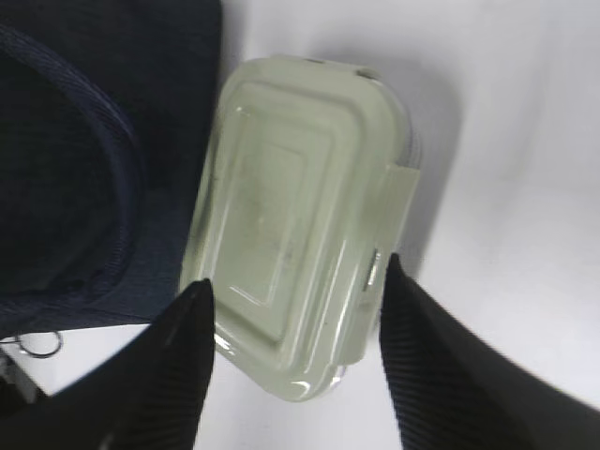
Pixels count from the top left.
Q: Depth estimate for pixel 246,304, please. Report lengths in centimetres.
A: Pixel 246,304 sits about 21.4 cm away.
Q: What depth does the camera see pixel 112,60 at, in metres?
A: It's about 0.236 m away.
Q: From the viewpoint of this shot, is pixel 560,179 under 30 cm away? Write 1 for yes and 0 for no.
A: 1
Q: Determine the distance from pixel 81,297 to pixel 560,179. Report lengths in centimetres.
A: ~20.2 cm
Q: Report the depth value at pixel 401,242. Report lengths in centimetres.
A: The depth is 23.1 cm.
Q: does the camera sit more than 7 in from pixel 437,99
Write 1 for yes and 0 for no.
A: 1
